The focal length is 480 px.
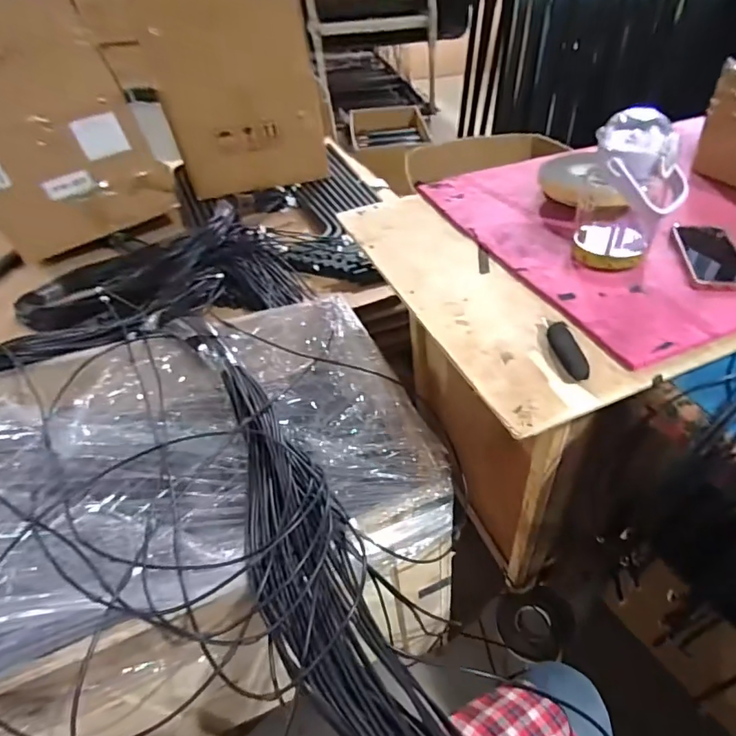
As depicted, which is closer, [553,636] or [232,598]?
[232,598]

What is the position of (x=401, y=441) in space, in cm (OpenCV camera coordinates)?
(5.2, 11.1, 68.5)

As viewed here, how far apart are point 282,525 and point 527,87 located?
2.359 m

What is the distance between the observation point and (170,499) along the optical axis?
0.664 metres

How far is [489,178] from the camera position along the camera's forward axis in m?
0.911

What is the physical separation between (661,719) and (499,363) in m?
0.727

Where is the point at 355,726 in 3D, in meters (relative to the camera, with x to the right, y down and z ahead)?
(-0.012, 0.344, 0.420)

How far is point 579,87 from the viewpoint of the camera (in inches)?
86.65

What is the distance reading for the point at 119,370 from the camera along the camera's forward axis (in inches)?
34.57

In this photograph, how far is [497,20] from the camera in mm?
2239

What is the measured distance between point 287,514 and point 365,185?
1.212 meters

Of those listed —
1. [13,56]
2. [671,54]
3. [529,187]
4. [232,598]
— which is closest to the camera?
[232,598]

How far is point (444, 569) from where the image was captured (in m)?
0.751

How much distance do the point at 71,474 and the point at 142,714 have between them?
357 millimetres

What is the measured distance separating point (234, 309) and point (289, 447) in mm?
589

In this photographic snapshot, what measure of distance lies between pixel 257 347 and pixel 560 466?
0.555 metres

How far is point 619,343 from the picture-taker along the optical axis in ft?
1.748

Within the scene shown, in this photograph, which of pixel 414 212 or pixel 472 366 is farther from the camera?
pixel 414 212

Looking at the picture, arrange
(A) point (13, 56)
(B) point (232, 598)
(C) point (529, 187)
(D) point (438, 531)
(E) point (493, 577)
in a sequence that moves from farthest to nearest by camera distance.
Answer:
(A) point (13, 56) > (E) point (493, 577) > (C) point (529, 187) > (D) point (438, 531) > (B) point (232, 598)

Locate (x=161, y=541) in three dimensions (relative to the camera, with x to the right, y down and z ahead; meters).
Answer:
(-0.251, 0.220, 0.606)

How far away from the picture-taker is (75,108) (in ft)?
4.166

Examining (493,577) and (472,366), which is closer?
(472,366)

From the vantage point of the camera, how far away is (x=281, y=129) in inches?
57.93
